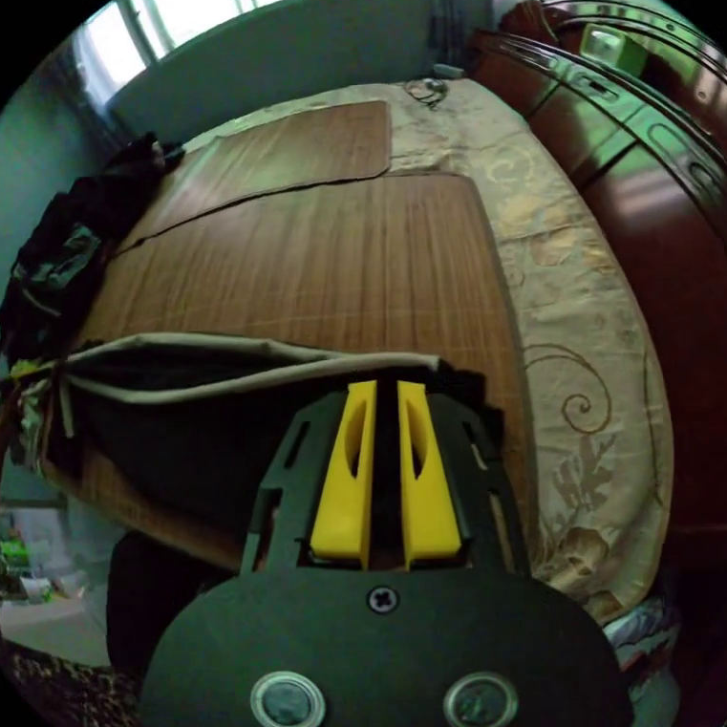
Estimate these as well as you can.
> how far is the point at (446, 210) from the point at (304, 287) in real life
317 millimeters
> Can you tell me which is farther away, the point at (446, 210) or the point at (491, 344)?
the point at (446, 210)
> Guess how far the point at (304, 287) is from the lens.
462 millimeters
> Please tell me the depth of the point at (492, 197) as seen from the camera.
470 millimeters
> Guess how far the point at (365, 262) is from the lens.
461 millimeters
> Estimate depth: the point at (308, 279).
467 millimeters
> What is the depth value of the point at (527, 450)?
298 millimeters
